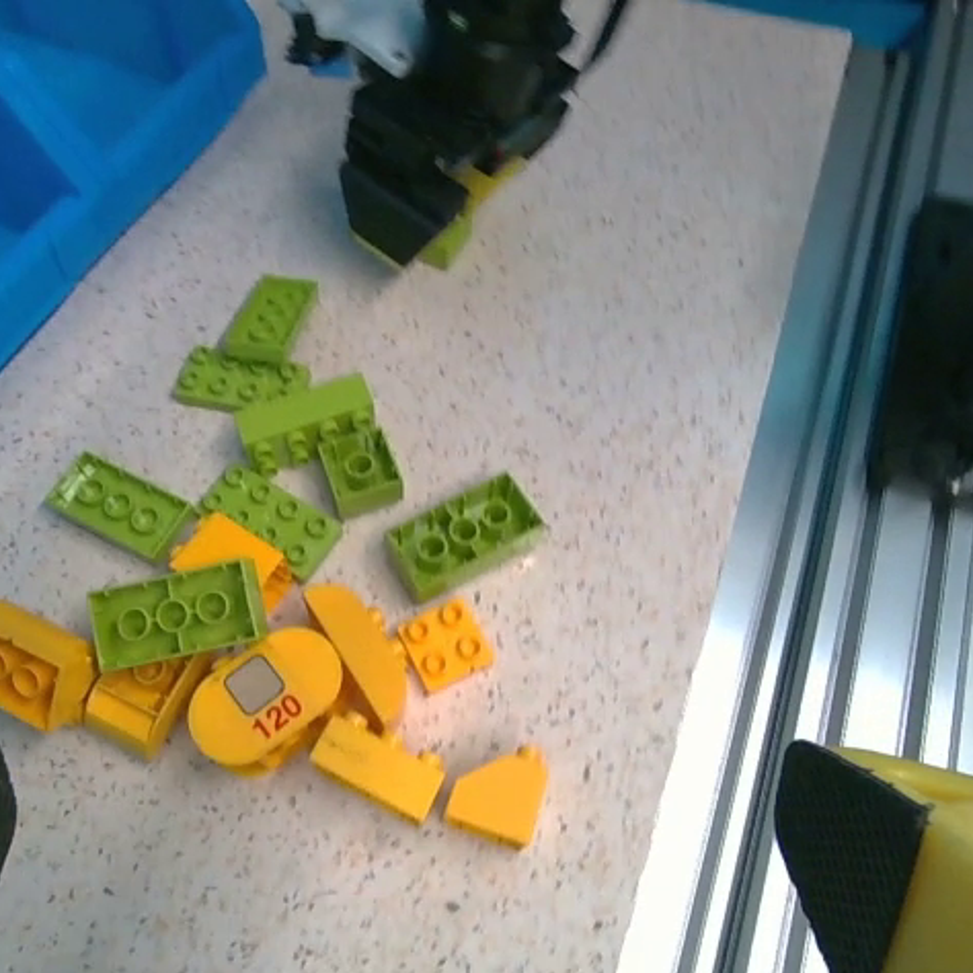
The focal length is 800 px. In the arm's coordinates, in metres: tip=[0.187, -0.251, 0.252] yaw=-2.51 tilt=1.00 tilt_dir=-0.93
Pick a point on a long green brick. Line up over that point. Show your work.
Long green brick: pixel (489, 524)
Where the gripper would land: (406, 900)
Offset right in the image ≈ 0.037 m
Offset up in the image ≈ 0.147 m
Image right, in the arm's axes = (cos(yaw), sin(yaw)) = (cos(-2.51), sin(-2.51)) = (-0.807, -0.590)
Image up, in the arm's axes = (-sin(yaw), cos(yaw)) = (0.590, -0.807)
Move = offset right × image right + offset up × image up = 0.037 × (-0.807, -0.590) + 0.147 × (0.590, -0.807) = (0.057, -0.140) m
Target = tip + move = (0.187, -0.251) + (0.057, -0.140) = (0.244, -0.391) m
Length of the move = √(0.057² + (-0.140)²) = 0.151 m
Lined up to begin with (within 0.02 m)? 0.151 ≥ 0.02, so no
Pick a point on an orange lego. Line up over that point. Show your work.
Orange lego: pixel (23, 666)
Where the gripper would land: (406, 900)
Offset right in the image ≈ -0.146 m
Offset up in the image ≈ 0.077 m
Image right, in the arm's axes = (cos(yaw), sin(yaw)) = (cos(-2.51), sin(-2.51)) = (-0.807, -0.590)
Image up, in the arm's axes = (-sin(yaw), cos(yaw)) = (0.590, -0.807)
Move = offset right × image right + offset up × image up = -0.146 × (-0.807, -0.590) + 0.077 × (0.590, -0.807) = (0.163, 0.024) m
Target = tip + move = (0.187, -0.251) + (0.163, 0.024) = (0.350, -0.227) m
Length of the move = √(0.163² + 0.024²) = 0.165 m
Lined up to begin with (within 0.02 m)? 0.165 ≥ 0.02, so no
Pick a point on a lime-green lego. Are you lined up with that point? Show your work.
Lime-green lego: pixel (97, 493)
Where the gripper would land: (406, 900)
Offset right in the image ≈ -0.146 m
Offset up in the image ≈ 0.171 m
Image right, in the arm's axes = (cos(yaw), sin(yaw)) = (cos(-2.51), sin(-2.51)) = (-0.807, -0.590)
Image up, in the arm's axes = (-sin(yaw), cos(yaw)) = (0.590, -0.807)
Move = offset right × image right + offset up × image up = -0.146 × (-0.807, -0.590) + 0.171 × (0.590, -0.807) = (0.219, -0.052) m
Target = tip + move = (0.187, -0.251) + (0.219, -0.052) = (0.406, -0.303) m
Length of the move = √(0.219² + (-0.052)²) = 0.225 m
Lined up (within 0.02 m)? 0.225 ≥ 0.02, so no
